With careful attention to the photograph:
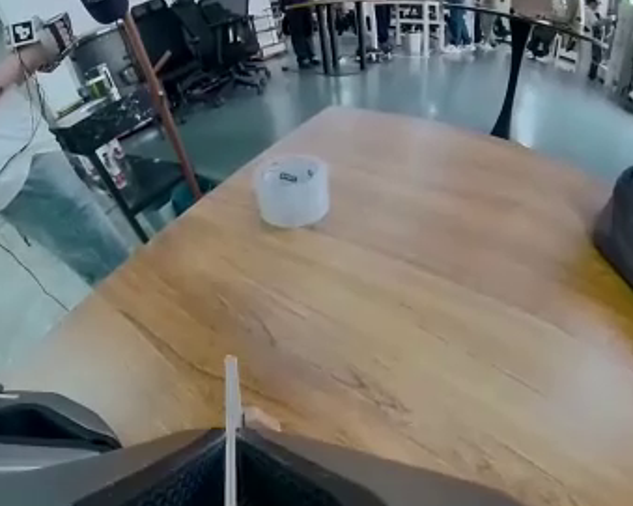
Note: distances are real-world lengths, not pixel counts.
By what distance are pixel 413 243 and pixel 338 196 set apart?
0.140 meters

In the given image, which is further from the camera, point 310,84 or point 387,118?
point 310,84

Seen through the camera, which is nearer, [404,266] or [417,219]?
[404,266]

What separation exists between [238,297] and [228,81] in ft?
9.873

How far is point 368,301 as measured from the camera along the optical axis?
1.042ft

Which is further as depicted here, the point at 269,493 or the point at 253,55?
the point at 253,55

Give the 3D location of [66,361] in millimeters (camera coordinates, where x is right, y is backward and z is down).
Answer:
(-314, -251, 137)

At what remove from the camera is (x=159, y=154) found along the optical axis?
1.800m

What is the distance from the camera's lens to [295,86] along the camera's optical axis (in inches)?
104.44

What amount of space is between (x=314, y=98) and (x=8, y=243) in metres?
3.214

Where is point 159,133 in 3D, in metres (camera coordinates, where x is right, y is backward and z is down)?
(-1.291, -2.121, -1.085)

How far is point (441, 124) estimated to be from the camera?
0.648m

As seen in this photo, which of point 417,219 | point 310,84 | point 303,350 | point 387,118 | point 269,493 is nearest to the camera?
point 269,493

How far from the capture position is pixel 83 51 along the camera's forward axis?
1503mm

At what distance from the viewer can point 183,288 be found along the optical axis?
1.101 feet

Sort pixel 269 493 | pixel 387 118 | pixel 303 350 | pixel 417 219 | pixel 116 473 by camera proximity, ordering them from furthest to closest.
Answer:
pixel 387 118
pixel 417 219
pixel 303 350
pixel 269 493
pixel 116 473

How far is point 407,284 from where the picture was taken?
0.333 m

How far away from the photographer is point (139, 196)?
4.110ft

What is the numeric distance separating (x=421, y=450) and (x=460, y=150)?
0.538 m

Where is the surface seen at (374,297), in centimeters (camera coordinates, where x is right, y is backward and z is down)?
(6.5, -32.1, 4.9)

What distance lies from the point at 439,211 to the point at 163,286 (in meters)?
0.407

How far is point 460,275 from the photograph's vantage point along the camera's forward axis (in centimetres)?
34.1

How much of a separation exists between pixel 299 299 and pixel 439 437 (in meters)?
0.196
